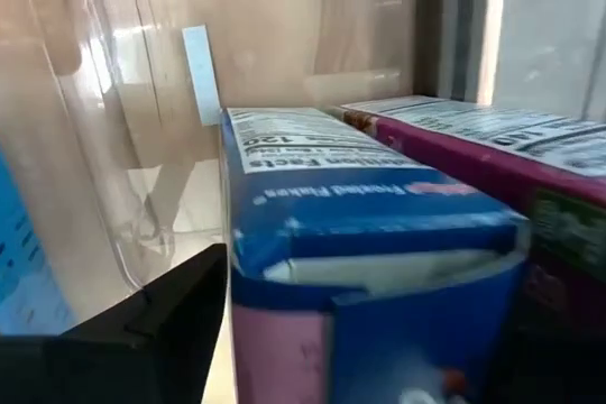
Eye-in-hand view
1. If the robot kept only the right half of the image, would the part of the purple carton at (520,146) still be visible?
yes
2. If the hand sits mid-frame, which side of it, right or left, has more room to spare because of the purple carton at (520,146)?
left
